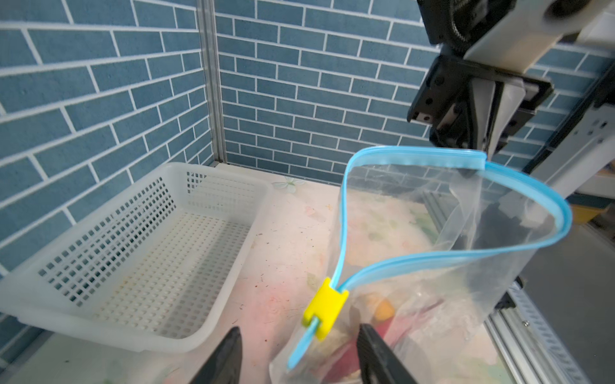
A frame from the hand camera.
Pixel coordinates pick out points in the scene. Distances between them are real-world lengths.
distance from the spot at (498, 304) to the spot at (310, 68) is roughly 69.2 centimetres
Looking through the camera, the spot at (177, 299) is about 37.1 centimetres away.
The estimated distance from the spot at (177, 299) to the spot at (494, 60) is 49.0 centimetres.
